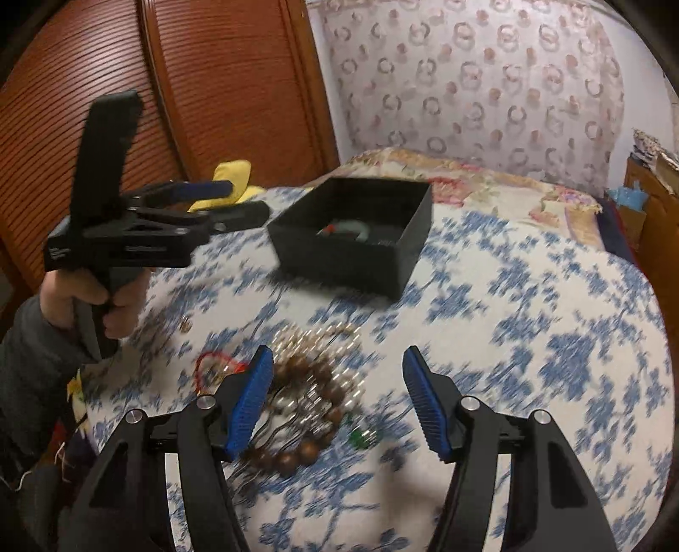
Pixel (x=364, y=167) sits 119.0 cm from the camera.
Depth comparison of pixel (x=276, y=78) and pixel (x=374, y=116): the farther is pixel (x=374, y=116).
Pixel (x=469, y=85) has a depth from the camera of 124.7 cm.
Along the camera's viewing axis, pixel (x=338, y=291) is 23.6 cm out.
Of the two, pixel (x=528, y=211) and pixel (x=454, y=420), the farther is pixel (x=528, y=211).
